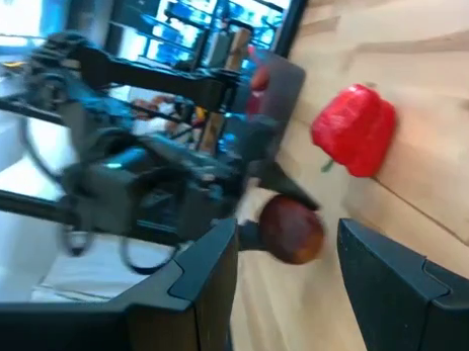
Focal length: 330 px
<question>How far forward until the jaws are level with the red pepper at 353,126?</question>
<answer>7 inches.</answer>
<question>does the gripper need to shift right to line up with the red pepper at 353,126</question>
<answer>Yes.</answer>
